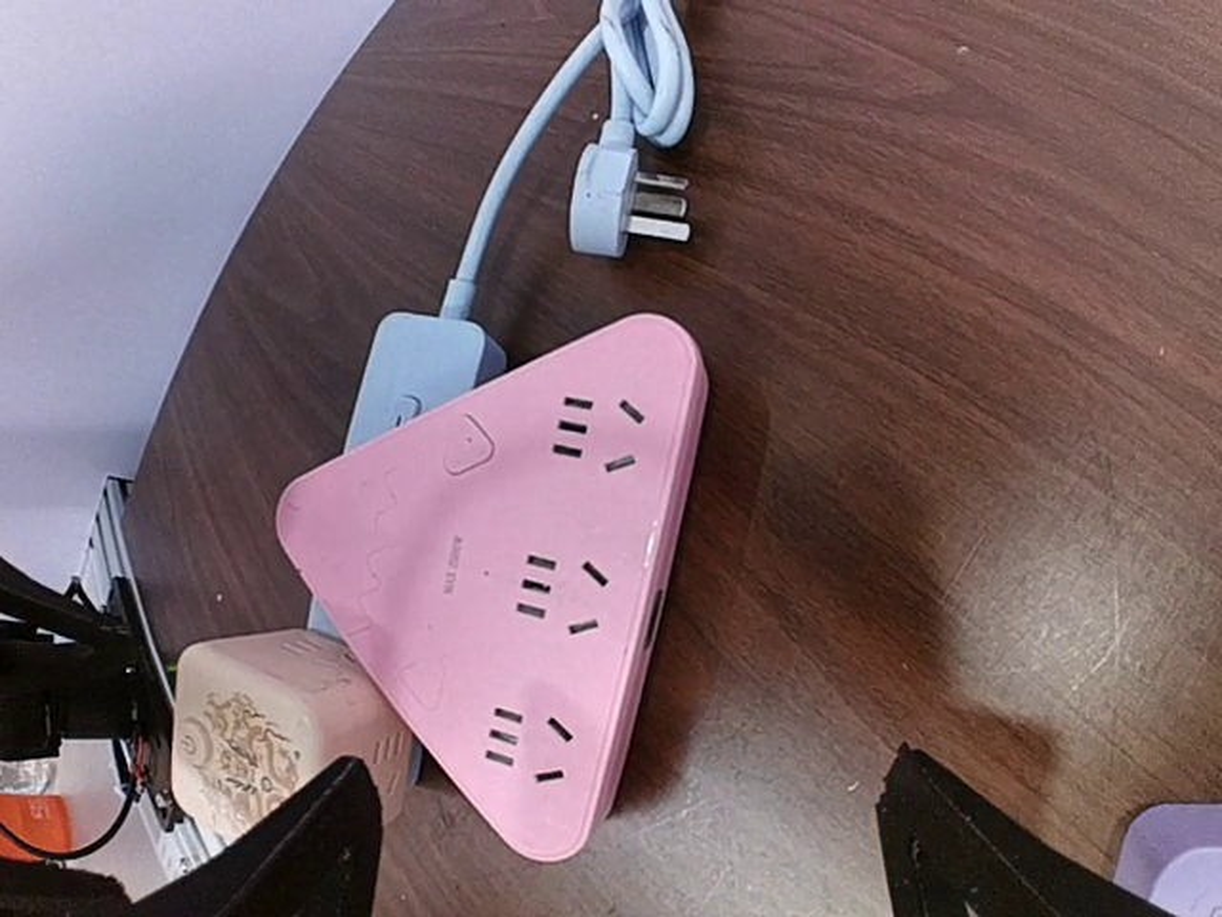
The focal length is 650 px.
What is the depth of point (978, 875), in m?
0.060
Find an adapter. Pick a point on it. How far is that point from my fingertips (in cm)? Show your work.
Where the fingertips would meet: pixel (630, 801), depth ≈ 9.2 cm
Adapter: pixel (485, 553), depth ≈ 16.5 cm
Forward = object depth - fingertip depth = 16.5 - 9.2 = 7.3 cm
Right of the fingertips ≈ -3.7 cm
Down from the fingertips ≈ -2.9 cm
Straight-line distance = sqrt(forward^2 + right^2 + down^2) = sqrt(7.3^2 + (-3.7)^2 + (-2.9)^2) = 8.7 cm
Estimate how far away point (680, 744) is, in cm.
17.2
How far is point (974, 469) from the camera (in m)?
0.148
